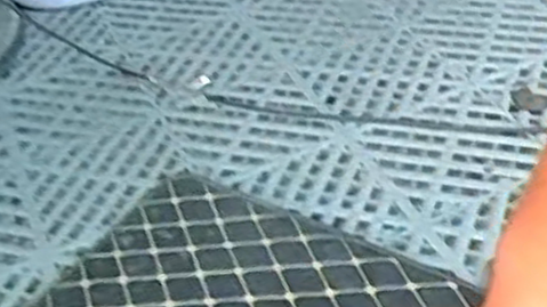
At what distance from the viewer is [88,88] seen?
1367 mm

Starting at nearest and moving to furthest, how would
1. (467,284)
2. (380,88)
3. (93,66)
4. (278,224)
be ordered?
(467,284), (278,224), (380,88), (93,66)

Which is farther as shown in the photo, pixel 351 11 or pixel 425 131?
pixel 351 11

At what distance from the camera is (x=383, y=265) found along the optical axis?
0.960m

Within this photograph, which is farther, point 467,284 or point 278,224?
point 278,224

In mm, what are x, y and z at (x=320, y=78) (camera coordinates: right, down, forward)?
(69, -112, 1283)

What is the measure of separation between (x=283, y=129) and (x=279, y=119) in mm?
24

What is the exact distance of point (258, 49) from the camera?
53.94 inches

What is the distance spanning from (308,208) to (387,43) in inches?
14.75

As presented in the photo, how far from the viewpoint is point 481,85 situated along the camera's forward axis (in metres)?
1.208

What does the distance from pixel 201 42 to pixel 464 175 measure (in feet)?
1.779

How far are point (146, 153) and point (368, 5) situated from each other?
1.523ft

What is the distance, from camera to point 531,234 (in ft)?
1.003

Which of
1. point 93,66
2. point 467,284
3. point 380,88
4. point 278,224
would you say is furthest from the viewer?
point 93,66

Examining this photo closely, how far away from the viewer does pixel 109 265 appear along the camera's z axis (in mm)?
1036

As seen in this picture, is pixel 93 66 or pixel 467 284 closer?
pixel 467 284

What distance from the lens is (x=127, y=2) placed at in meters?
1.583

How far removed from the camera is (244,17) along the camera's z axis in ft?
4.837

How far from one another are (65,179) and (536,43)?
2.286 feet

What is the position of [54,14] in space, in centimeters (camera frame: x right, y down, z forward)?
(-38.6, -24.7, 156.3)

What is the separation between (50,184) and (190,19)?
43.3cm

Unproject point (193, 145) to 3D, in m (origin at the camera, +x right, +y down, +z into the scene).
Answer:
(-0.109, -0.011, 1.207)

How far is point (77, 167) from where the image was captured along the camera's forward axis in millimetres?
1214
